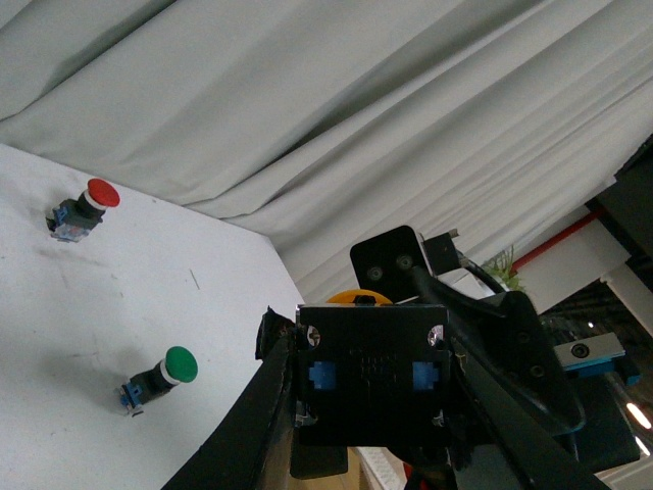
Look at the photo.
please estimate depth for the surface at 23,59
Approximately 38.5cm.
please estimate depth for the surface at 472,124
Approximately 89.5cm.
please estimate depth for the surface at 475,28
Approximately 66.4cm.
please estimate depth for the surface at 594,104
Approximately 109.8cm.
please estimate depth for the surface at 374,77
Approximately 67.2cm.
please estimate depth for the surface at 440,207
Approximately 115.7cm.
